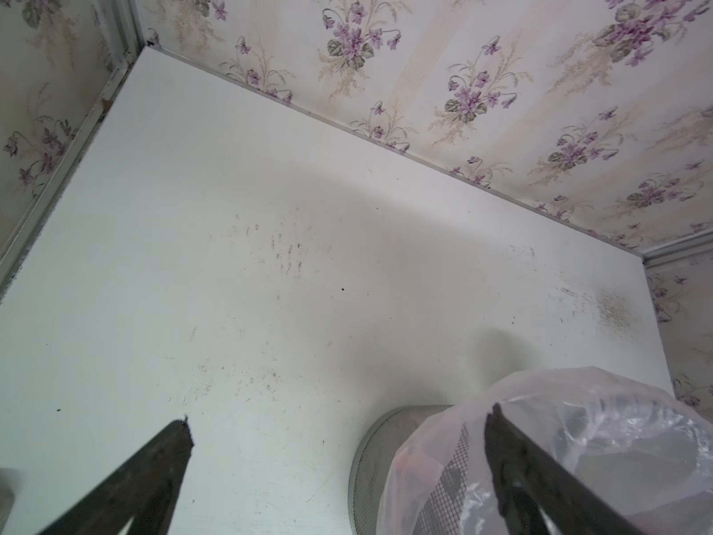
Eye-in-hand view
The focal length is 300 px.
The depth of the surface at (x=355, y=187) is 19.8 inches.
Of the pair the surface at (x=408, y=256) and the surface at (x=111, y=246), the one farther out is the surface at (x=408, y=256).
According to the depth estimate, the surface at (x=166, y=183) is 15.2 inches from the camera.
